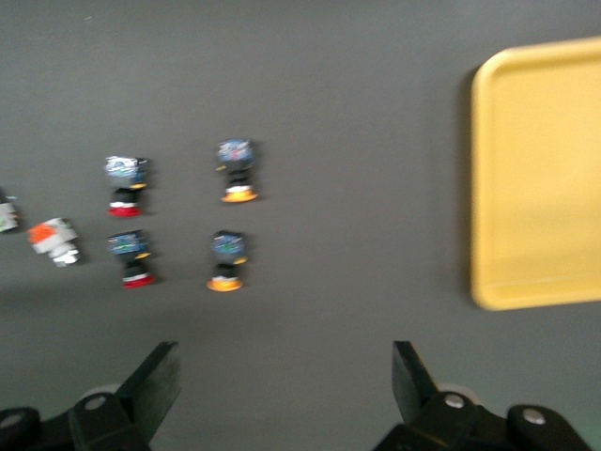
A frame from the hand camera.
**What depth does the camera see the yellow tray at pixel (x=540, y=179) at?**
477 mm.

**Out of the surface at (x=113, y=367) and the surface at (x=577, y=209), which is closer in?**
The surface at (x=577, y=209).

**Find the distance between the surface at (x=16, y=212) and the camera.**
502 mm.

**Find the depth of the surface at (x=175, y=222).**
504 mm.

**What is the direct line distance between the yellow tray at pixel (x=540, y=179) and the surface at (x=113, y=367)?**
679 mm.

